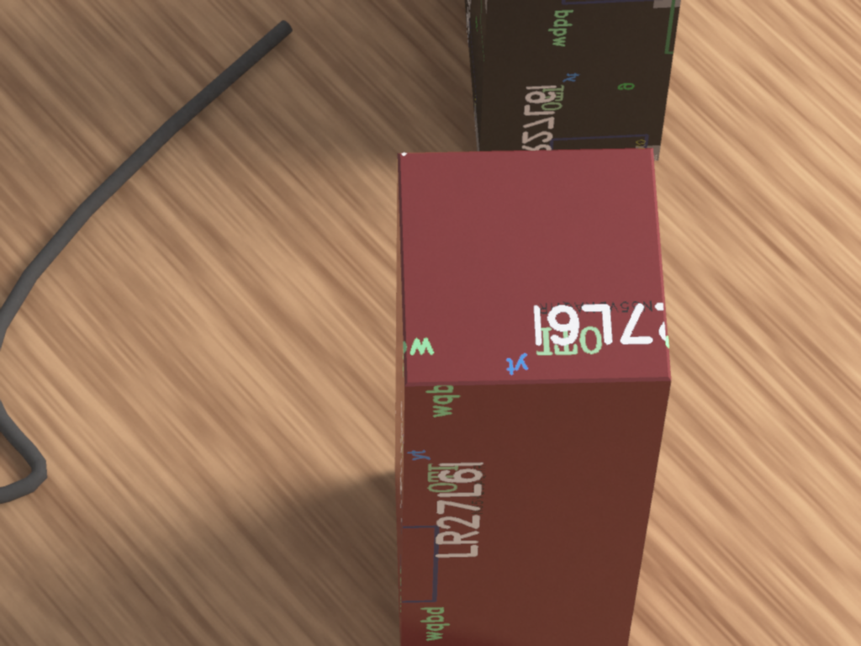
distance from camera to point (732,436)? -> 103.3 centimeters
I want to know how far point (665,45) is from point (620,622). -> 19.4 centimeters
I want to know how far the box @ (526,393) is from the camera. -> 83.0 centimeters
